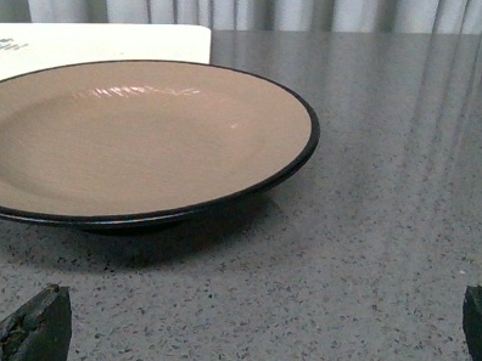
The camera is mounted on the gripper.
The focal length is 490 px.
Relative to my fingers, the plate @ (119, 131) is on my left.
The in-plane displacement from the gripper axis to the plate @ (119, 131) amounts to 0.07 meters left and 0.06 meters down.
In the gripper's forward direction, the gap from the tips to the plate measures 0.23 meters.
